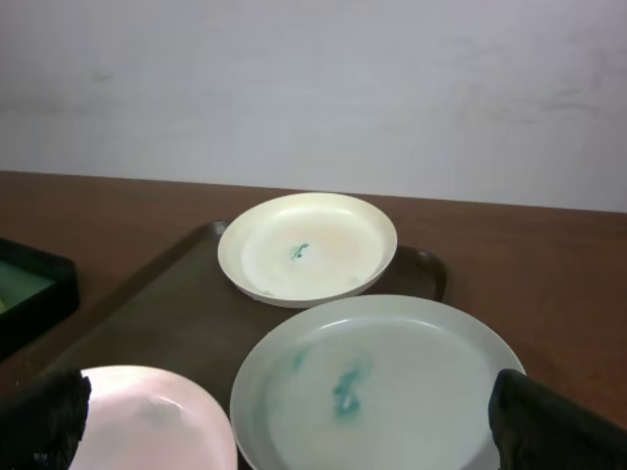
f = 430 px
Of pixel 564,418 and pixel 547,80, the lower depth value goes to pixel 564,418.
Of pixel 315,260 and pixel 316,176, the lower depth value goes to pixel 315,260.
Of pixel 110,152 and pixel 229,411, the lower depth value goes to pixel 229,411.
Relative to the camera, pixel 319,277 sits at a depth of 43.1 cm.
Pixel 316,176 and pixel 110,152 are 37.2 cm apart.
